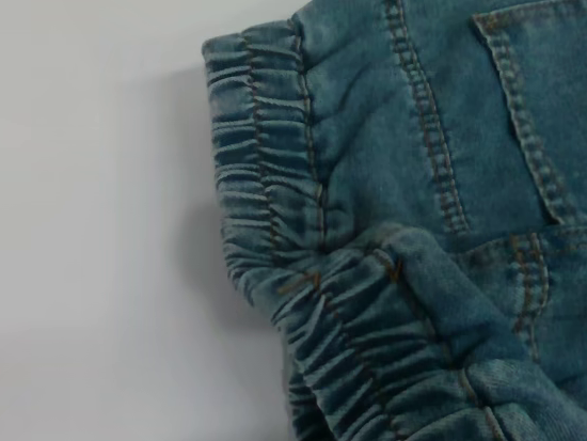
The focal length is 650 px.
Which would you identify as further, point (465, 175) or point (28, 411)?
point (465, 175)

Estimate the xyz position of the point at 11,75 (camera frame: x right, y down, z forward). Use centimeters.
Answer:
(-12.9, -6.6, 30.2)

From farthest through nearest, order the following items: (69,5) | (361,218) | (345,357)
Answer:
(69,5) > (361,218) > (345,357)

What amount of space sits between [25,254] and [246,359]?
0.10 meters

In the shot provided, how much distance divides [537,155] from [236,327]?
0.15 meters

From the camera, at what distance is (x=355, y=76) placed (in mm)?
293

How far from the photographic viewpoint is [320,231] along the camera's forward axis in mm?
265

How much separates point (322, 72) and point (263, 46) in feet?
0.09

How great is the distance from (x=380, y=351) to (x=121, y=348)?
0.10 metres

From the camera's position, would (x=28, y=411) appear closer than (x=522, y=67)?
Yes

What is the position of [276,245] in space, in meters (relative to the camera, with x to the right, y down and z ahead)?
(-0.007, 0.010, 0.261)

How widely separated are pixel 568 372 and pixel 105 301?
0.603ft

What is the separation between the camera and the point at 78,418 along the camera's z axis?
24.2 cm

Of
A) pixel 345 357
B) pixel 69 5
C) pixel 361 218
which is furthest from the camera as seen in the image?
pixel 69 5

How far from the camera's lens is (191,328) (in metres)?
0.26

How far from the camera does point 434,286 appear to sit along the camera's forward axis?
0.751 ft

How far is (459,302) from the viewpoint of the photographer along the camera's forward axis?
0.23m

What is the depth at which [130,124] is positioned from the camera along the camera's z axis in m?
0.29

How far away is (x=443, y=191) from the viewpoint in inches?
11.01

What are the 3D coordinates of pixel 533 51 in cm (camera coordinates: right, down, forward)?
(11.3, -8.0, 31.1)

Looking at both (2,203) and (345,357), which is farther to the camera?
(2,203)

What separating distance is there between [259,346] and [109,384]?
0.06 m

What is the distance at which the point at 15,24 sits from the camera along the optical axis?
31.3 cm
